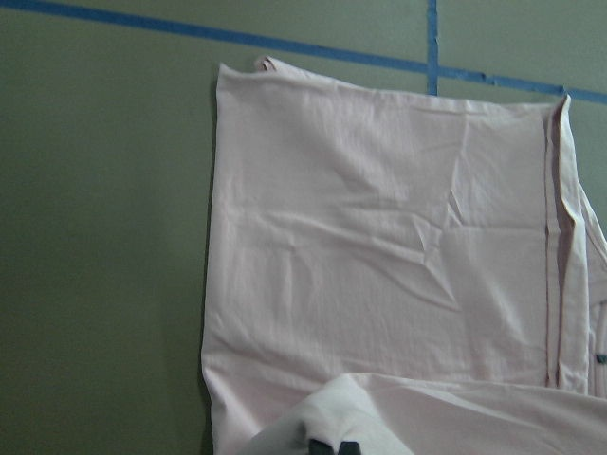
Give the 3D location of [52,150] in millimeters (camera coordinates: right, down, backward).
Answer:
(-182, -58, -319)

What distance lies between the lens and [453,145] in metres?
0.378

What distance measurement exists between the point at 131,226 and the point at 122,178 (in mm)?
36

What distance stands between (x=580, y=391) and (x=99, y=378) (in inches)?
15.04

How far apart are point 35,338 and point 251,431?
16.3 cm

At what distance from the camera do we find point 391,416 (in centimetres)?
33.6

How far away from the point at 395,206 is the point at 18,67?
0.996 feet

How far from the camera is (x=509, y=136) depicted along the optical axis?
39.0 cm

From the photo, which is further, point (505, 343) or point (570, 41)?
point (570, 41)

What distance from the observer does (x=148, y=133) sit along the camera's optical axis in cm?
33.3

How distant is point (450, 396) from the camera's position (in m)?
0.345

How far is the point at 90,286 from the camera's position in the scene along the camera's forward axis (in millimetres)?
312

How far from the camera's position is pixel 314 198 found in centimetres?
34.9

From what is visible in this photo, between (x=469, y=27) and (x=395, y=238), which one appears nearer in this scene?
(x=395, y=238)

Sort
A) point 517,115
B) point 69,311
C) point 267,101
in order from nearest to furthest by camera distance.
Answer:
point 69,311 → point 267,101 → point 517,115

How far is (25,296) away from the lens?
0.303m

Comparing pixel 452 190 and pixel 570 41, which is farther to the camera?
pixel 570 41

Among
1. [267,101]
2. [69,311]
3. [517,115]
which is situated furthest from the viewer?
[517,115]

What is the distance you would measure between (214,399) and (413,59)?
32.0cm

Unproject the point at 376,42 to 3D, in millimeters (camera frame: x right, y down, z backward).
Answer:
(62, -161, -378)

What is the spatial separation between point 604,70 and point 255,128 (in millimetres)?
342

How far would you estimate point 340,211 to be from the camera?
352 millimetres

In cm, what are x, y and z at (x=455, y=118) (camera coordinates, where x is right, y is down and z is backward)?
(13.1, -9.7, -38.2)
